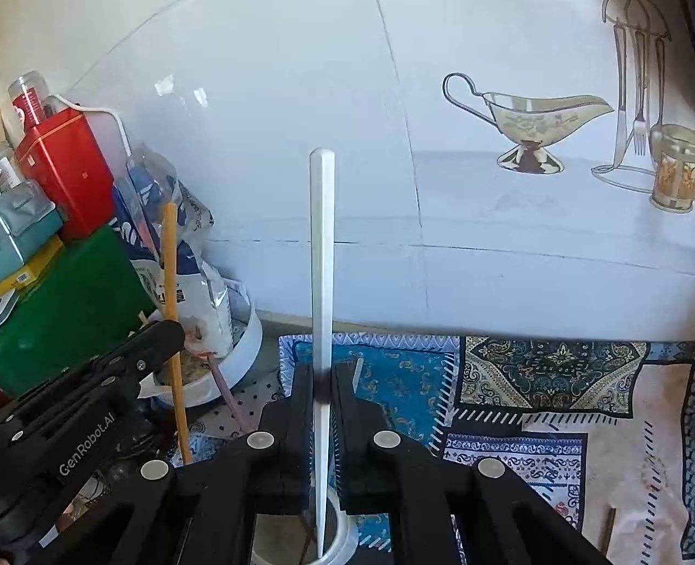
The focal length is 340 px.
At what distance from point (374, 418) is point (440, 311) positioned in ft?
0.95

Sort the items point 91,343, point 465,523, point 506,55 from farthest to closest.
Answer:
point 91,343 > point 506,55 > point 465,523

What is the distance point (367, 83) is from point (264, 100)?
0.10 m

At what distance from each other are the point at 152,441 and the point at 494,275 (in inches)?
17.03

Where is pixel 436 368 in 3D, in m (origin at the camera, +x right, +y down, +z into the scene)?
(0.111, 0.106, 0.397)

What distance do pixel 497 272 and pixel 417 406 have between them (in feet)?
0.58

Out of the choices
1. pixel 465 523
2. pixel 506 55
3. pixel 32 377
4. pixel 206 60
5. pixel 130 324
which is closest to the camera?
pixel 465 523

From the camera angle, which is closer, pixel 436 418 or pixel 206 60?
pixel 206 60

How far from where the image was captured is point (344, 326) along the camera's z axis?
42.9 centimetres

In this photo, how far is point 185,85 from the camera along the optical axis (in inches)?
10.47

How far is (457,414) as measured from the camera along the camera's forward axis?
0.35 m

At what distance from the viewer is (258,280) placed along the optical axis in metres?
0.43

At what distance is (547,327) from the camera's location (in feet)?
1.04

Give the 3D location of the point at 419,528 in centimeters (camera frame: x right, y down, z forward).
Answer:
(1.4, 4.4, 4.8)

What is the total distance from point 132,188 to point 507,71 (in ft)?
1.06

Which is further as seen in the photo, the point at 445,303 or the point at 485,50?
the point at 445,303

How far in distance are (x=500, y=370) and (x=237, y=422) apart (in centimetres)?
31.7

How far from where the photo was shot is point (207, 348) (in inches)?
13.43

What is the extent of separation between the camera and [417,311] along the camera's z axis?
1.225ft

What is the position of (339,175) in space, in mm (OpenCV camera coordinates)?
(-6, -96, 293)

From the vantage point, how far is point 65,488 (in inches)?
2.27

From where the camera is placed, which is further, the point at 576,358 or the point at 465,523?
the point at 576,358

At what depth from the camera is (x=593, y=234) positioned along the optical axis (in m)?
0.23
